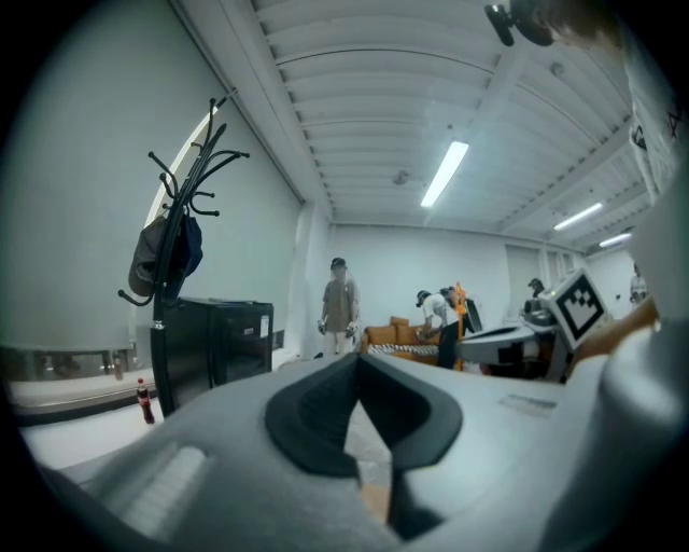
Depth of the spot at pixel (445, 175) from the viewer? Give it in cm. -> 147.6 cm
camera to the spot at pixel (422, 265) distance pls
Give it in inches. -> 114.7 in
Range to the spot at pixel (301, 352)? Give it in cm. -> 195.3 cm
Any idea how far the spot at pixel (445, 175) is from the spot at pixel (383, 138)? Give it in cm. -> 79.0 cm
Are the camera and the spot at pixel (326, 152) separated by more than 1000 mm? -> yes
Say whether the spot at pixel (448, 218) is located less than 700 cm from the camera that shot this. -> yes
